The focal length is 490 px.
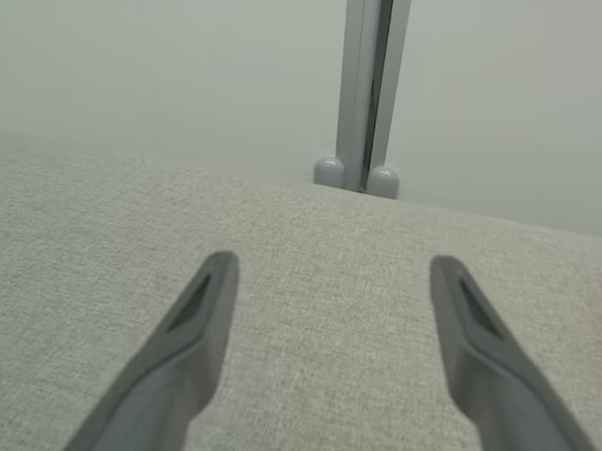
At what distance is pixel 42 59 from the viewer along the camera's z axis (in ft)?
2.201

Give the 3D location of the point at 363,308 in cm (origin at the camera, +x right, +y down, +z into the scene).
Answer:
(2.8, 3.8, 22.0)

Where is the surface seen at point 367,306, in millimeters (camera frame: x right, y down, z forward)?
(30, 37, 221)

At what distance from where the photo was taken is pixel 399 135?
0.573m

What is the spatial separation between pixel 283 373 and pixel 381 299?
0.064 m

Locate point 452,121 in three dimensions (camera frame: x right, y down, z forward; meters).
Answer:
(0.171, -0.119, 0.544)

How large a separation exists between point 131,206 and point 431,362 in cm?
19.1

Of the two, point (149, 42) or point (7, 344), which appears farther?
point (149, 42)

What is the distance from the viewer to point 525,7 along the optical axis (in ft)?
1.511

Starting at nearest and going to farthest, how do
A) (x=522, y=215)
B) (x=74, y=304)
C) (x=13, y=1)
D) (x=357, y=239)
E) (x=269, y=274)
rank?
(x=74, y=304)
(x=269, y=274)
(x=357, y=239)
(x=522, y=215)
(x=13, y=1)

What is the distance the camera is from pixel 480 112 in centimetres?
52.7

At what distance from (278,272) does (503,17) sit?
389mm

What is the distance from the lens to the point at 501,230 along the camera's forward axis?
0.298m

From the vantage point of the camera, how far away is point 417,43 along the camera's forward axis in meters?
0.512

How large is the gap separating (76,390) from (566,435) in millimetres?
168

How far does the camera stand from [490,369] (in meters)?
0.073

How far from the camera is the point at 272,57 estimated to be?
0.568 m

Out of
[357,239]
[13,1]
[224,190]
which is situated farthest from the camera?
[13,1]

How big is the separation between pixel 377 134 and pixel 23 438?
492 mm

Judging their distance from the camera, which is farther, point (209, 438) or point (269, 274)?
point (269, 274)

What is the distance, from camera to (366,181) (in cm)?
63.7

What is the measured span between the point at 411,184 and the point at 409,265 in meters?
0.367

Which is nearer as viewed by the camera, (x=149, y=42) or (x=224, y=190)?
(x=224, y=190)
